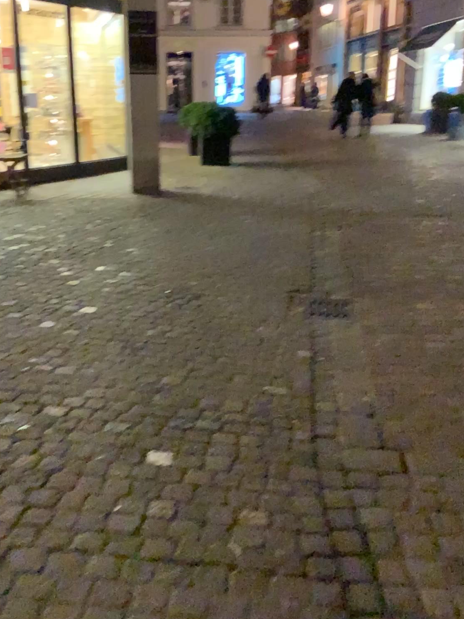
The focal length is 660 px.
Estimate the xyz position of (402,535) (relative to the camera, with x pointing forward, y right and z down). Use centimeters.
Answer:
(212, 53, 70)

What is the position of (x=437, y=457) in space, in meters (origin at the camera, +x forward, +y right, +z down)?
(2.55, 0.77, 0.55)

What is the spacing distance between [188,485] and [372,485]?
64 cm

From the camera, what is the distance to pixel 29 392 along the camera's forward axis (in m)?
2.89

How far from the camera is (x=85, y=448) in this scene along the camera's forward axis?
98.2 inches

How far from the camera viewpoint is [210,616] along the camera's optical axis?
1.77 metres

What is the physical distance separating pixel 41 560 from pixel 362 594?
2.96 ft

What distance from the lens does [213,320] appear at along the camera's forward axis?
3883mm

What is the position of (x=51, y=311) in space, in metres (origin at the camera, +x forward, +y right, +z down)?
(3.87, -1.06, 0.01)

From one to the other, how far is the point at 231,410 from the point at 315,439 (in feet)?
1.28

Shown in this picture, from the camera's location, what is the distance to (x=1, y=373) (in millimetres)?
3044

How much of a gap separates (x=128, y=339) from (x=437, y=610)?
6.97 feet

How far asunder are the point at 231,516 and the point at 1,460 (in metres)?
0.86

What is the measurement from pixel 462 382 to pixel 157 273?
2.31 m

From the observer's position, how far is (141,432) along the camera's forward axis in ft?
8.64

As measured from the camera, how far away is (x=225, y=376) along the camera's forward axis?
10.4 ft

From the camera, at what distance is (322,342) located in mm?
3631

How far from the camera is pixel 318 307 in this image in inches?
164
